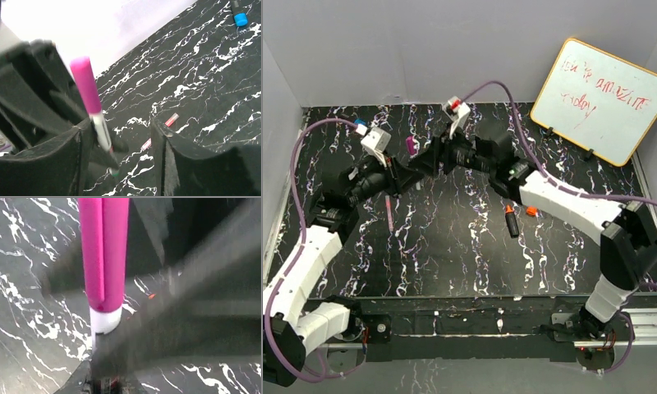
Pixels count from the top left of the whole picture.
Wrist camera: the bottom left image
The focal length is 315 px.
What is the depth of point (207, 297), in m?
0.10
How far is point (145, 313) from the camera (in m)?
0.09
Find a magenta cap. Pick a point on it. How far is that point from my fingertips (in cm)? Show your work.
Where the fingertips would meet: pixel (106, 369), depth ≈ 14.9 cm
Magenta cap: pixel (103, 234), depth ≈ 7.3 cm
Forward = object depth − fingertip depth = 7.3 − 14.9 = -7.6 cm
Right of the fingertips ≈ 0.1 cm
Down from the fingertips ≈ -4.0 cm
Total distance = √(forward² + right² + down²) = √((-7.6)² + 0.1² + (-4.0)²) = 8.6 cm
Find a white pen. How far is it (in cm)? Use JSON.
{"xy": [105, 321], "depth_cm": 9.7}
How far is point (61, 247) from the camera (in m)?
0.51
